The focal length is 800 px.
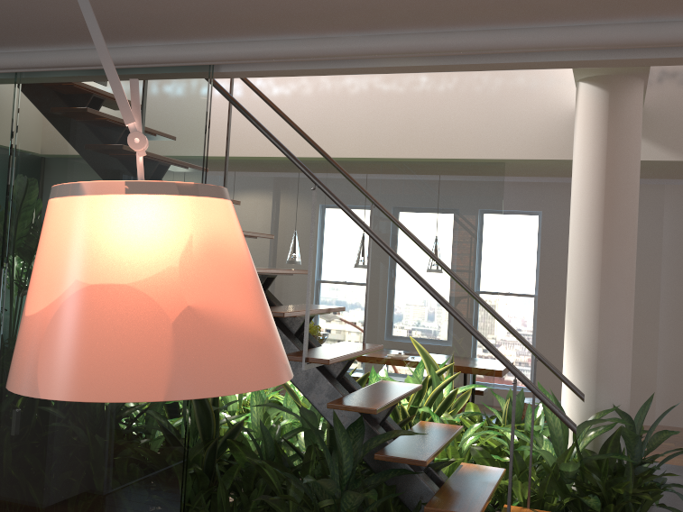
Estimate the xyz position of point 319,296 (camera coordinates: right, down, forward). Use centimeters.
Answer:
(-15, 27, 548)

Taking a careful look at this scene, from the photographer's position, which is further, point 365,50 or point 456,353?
point 456,353

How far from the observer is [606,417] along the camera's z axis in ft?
13.0

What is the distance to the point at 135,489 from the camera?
10.0 feet

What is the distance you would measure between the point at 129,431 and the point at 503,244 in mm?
7279

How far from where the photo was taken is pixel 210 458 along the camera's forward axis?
3421 mm

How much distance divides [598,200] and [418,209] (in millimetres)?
1492

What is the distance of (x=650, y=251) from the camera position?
901 cm

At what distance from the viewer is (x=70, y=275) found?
2.88 feet

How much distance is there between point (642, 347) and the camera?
9.01 m

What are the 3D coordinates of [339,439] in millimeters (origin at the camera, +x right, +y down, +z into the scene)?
(-8, 690, 3036)

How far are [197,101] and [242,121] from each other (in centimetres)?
254

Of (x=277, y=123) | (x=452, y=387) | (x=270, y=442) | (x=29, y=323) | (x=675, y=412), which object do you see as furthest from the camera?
(x=675, y=412)

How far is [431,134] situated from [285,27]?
8.31 feet

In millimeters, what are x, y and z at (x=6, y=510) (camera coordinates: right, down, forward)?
(-1365, 1039, 3249)

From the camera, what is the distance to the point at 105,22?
2.74 metres

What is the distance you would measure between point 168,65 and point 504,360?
1.67m

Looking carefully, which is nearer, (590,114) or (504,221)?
(590,114)

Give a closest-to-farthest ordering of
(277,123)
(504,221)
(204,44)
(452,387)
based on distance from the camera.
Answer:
(204,44), (452,387), (277,123), (504,221)

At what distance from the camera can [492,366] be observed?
5.10m

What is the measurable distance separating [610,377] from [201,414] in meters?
1.98

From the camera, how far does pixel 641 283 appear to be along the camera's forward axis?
355 inches

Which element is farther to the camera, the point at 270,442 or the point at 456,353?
the point at 456,353
